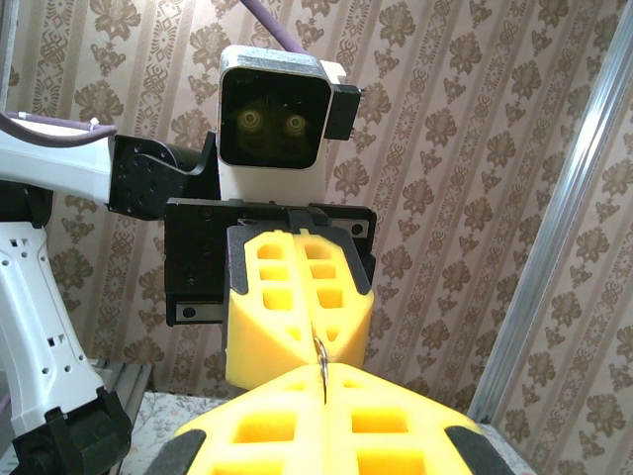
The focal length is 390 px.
lens-to-surface at (x=412, y=321) distance = 80.6 centimetres
the surface at (x=244, y=218) z-depth = 17.0 centimetres
range the surface at (x=349, y=174) to the surface at (x=151, y=232) = 35.6 centimetres
distance the surface at (x=409, y=375) to the surface at (x=351, y=355) = 78.5 centimetres
the surface at (x=409, y=375) camera depth = 83.7 centimetres
